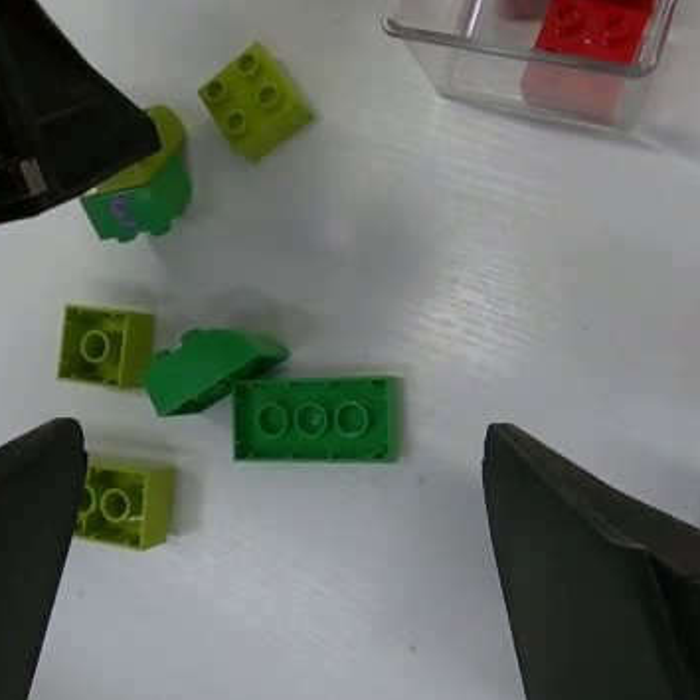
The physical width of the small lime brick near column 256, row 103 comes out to 31 millimetres.
